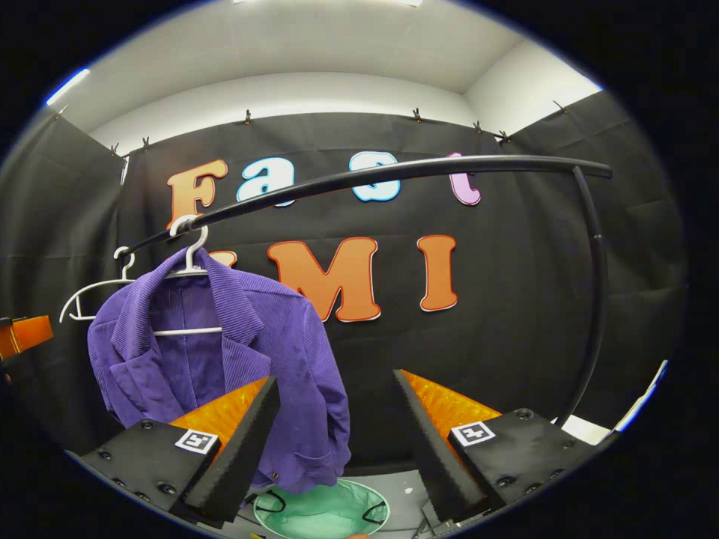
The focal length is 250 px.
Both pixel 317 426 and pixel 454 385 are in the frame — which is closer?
pixel 317 426

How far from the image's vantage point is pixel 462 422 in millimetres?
75

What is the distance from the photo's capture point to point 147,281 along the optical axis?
0.743ft

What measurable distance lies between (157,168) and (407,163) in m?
1.037

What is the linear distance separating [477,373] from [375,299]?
594mm

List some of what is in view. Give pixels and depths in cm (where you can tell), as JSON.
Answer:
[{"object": "black rail", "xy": [386, 174], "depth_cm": 21.0}, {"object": "green laundry hamper", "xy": [321, 510]}]

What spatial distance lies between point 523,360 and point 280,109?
5.900 feet

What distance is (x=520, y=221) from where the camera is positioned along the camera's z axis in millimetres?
938

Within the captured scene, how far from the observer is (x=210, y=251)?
702mm

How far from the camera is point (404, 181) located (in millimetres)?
863

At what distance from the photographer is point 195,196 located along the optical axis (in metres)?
0.718

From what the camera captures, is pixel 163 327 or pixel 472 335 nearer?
pixel 163 327

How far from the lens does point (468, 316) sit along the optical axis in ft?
2.784

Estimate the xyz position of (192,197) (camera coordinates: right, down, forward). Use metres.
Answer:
(-0.626, -0.324, 0.714)

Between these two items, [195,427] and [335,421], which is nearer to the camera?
[195,427]

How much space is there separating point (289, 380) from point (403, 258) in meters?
0.615

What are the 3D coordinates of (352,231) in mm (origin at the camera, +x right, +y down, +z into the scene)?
(-22, -145, 803)

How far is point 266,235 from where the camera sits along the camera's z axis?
747mm
